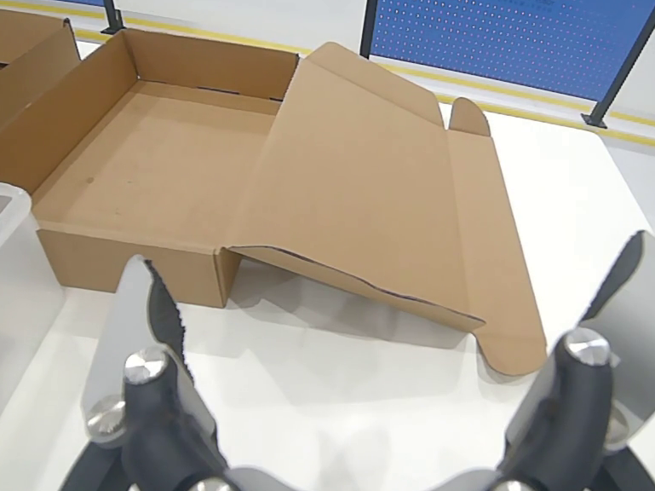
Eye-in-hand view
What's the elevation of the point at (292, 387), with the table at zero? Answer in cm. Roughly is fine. Approx. 0 cm
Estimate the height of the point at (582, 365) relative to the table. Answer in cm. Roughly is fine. Approx. 22 cm
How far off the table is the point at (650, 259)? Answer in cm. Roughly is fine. Approx. 22 cm
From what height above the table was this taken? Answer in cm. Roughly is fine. Approx. 28 cm
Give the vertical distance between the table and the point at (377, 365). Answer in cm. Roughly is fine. Approx. 0 cm
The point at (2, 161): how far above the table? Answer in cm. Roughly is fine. Approx. 5 cm
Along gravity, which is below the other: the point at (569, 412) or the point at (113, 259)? The point at (113, 259)
